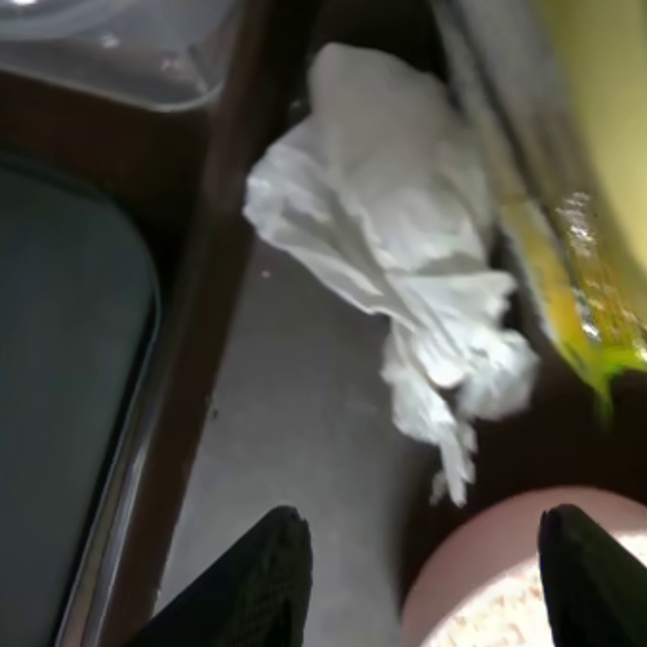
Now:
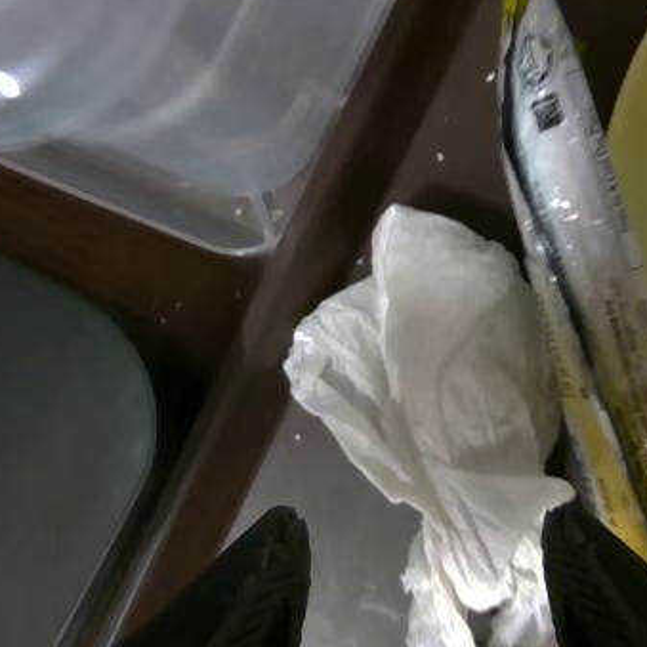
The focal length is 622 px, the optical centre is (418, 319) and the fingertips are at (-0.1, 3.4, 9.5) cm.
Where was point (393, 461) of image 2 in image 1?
[362, 278]
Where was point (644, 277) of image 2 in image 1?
[562, 93]
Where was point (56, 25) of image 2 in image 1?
out of view
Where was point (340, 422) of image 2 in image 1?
[309, 252]
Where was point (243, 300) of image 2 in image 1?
[197, 157]
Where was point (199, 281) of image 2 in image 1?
[143, 142]
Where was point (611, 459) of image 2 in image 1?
[547, 248]
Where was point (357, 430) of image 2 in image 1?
[326, 256]
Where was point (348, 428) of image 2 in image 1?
[317, 256]
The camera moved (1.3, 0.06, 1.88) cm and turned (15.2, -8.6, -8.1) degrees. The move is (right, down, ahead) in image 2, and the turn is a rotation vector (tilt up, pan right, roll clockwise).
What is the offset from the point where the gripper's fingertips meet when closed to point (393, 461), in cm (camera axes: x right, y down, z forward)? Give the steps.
In image 1: (362, 278)
Lens distortion: small
With the camera's turn undone = (362, 278) rotated by (-15.2, 8.6, 8.1) degrees = (450, 443)
Parallax in x = 450 - 393 = 57 px
Pixels from centre = 450 - 418 = 32 px
Depth = (focal length · move right - pixels from centre · move ahead) / parallax = (622 · 1.3 - 32 · 1.88) / 57 = (808.6 - 60.16) / 57 = 748.44 / 57 = 13.1 cm
Right of the camera = (x - centre x) · depth / focal length = (393 - 418) · 13.1 / 622 = -0.5 cm
Down from the camera = (y - centre y) · depth / focal length = (461 - 319) · 13.1 / 622 = 3.0 cm
From the fingertips = (right, down, depth) - fingertips = (-0.5, 3.0, 13.1) - (-0.1, 3.4, 9.5) = (-0.4, -0.4, 3.6) cm
Would closing now pinch that exact spot? no
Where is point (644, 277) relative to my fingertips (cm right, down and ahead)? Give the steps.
In image 1: (562, 93)
Lens distortion: small
With the camera's turn undone = (562, 93) rotated by (-15.2, 8.6, 8.1) degrees = (673, 289)
Parallax in x = 673 - 644 = 29 px
Pixels from centre = 673 - 418 = 255 px
Depth = (focal length · move right - pixels from centre · move ahead) / parallax = (622 · 1.3 - 255 · 1.88) / 29 = (808.6 - 479.4) / 29 = 329.2 / 29 = 11.4 cm
Right of the camera = (x - centre x) · depth / focal length = (644 - 418) · 11.4 / 622 = 4.1 cm
Down from the camera = (y - centre y) · depth / focal length = (277 - 319) · 11.4 / 622 = -0.8 cm
From the fingertips = (right, down, depth) - fingertips = (4.1, -0.8, 11.4) - (-0.1, 3.4, 9.5) = (4.2, -4.2, 1.9) cm
Would closing now pinch that exact spot? no
